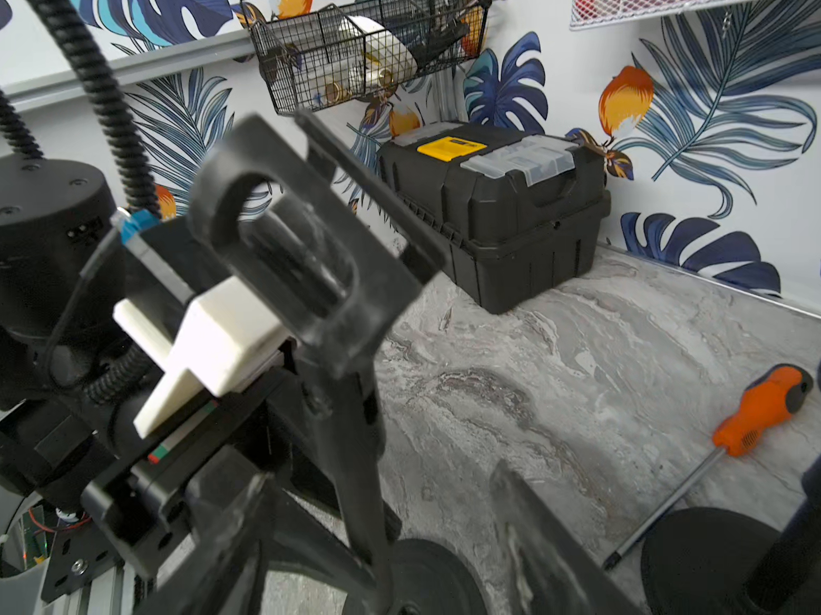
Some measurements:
> What distance is the orange-handled screwdriver @ (757,410) from the robot's fingertips in centimetres?
38.9 cm.
